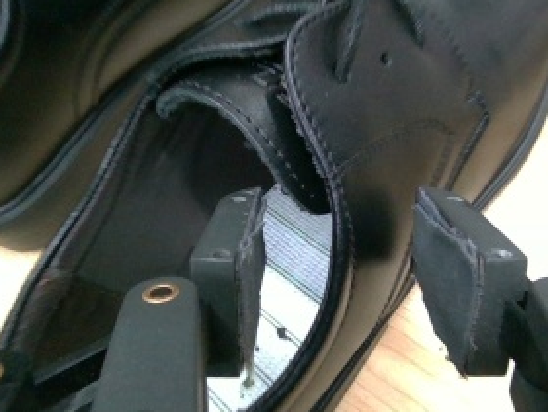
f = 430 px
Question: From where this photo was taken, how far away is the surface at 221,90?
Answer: Somewhere near 3.7in.

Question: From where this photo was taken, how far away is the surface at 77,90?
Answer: Somewhere near 7.4in.

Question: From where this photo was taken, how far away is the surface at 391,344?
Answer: Somewhere near 6.4in.

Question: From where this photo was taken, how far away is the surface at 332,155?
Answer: Somewhere near 3.6in.

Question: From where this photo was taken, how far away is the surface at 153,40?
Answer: Somewhere near 8.0in.

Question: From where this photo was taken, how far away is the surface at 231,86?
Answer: Somewhere near 3.7in.

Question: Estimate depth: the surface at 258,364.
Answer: The surface at 258,364 sits about 6.9in away.

